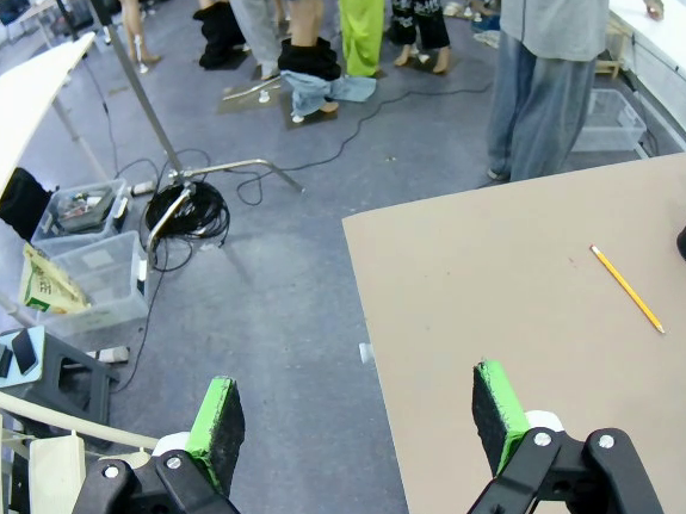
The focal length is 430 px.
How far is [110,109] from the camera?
2757mm

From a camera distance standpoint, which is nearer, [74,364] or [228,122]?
[74,364]

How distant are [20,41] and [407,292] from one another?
7.03 meters

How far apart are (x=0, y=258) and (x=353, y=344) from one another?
2.24m

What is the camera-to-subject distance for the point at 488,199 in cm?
66.3

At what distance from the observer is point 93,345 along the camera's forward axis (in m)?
1.62

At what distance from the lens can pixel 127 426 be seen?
4.594 feet

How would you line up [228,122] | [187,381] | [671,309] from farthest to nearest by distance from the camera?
1. [228,122]
2. [187,381]
3. [671,309]

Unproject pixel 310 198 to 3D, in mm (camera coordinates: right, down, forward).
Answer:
(-144, -263, 1927)

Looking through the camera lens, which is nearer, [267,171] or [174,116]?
[267,171]

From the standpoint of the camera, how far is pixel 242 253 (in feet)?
5.90

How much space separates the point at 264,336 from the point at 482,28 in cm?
259.4

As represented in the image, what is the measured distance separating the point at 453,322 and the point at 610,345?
8.80 inches

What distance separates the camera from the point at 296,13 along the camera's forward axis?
1.79 m

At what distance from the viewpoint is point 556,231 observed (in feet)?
2.01

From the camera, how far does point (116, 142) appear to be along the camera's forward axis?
8.141ft

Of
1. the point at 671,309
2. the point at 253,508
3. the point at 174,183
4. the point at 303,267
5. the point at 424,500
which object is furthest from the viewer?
the point at 174,183

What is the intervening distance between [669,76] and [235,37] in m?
2.79

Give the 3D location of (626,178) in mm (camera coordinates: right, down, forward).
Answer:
(516, -144, 660)

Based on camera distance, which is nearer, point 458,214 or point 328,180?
point 458,214

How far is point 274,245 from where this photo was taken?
180.2 cm

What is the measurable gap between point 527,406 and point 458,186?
1.51m

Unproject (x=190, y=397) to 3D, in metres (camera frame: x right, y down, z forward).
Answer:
(-0.553, 0.510, 1.446)
